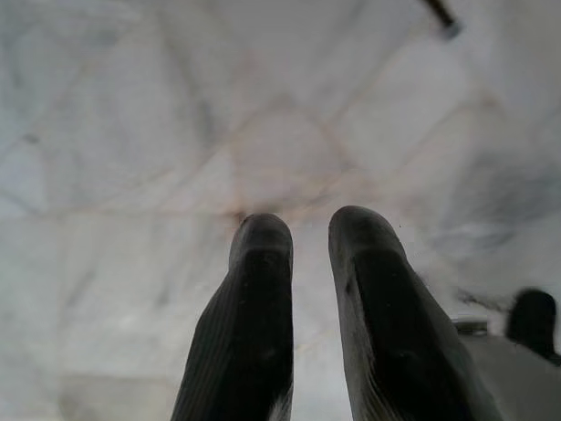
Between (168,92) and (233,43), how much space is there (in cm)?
16.8

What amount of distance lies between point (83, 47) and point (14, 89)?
18.2 centimetres

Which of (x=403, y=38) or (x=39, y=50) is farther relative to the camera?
(x=39, y=50)

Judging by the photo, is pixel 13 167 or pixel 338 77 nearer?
pixel 338 77

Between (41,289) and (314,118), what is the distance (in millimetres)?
671

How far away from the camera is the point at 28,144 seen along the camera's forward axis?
817mm

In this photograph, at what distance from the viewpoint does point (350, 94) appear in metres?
0.683

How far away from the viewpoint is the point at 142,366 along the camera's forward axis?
0.740 metres

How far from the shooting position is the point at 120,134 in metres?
0.790

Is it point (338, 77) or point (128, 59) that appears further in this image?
point (128, 59)

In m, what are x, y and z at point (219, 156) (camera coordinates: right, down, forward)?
(-0.117, -0.103, 0.721)

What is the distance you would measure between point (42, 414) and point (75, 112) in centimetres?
64.3

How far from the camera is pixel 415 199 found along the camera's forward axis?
0.654 meters

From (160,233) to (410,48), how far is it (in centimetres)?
58.1

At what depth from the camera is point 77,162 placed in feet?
2.628

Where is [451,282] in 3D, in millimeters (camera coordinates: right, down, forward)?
(295, 125, 642)

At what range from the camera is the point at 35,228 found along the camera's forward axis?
0.806 metres

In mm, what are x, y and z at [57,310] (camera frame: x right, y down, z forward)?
(-470, 211, 789)

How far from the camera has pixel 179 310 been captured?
715mm

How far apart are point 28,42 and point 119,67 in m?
0.221

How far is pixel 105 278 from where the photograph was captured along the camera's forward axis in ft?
2.510
